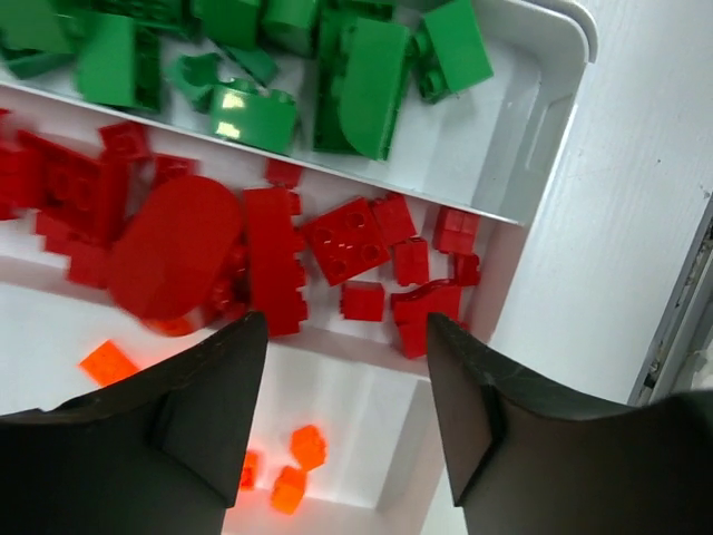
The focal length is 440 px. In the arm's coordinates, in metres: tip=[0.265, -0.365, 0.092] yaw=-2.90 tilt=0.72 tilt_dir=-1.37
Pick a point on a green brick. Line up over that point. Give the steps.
Green brick: at (248, 117)
Going straight down, the gripper lands at: (343, 287)
Offset right in the picture: about -0.036 m
Offset up in the picture: about 0.073 m
Picture right, in the arm's axes = (cos(yaw), sin(yaw)) = (cos(-2.90), sin(-2.90)) = (-0.971, -0.239)
Picture up, in the arm's axes = (-sin(yaw), cos(yaw)) = (0.239, -0.971)
Move = offset right * picture right + offset up * picture up = -0.036 * (-0.971, -0.239) + 0.073 * (0.239, -0.971) = (0.052, -0.062) m
Goal = tip + move = (0.265, -0.365) + (0.052, -0.062) = (0.317, -0.427) m
Length of the move = sqrt(0.052^2 + (-0.062)^2) = 0.081 m
Lined up to begin with (within 0.02 m)? 0.081 >= 0.02, so no
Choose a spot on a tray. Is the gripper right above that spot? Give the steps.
Tray: at (479, 151)
Going straight down, the gripper lands at: (343, 287)
Offset right in the picture: about 0.066 m
Offset up in the picture: about 0.064 m
Picture right, in the arm's axes = (cos(yaw), sin(yaw)) = (cos(-2.90), sin(-2.90)) = (-0.971, -0.239)
Picture up, in the arm's axes = (-sin(yaw), cos(yaw)) = (0.239, -0.971)
Move = offset right * picture right + offset up * picture up = 0.066 * (-0.971, -0.239) + 0.064 * (0.239, -0.971) = (-0.049, -0.078) m
Goal = tip + move = (0.265, -0.365) + (-0.049, -0.078) = (0.216, -0.443) m
Length of the move = sqrt((-0.049)^2 + (-0.078)^2) = 0.092 m
Lined up (within 0.02 m)? 0.092 >= 0.02, so no
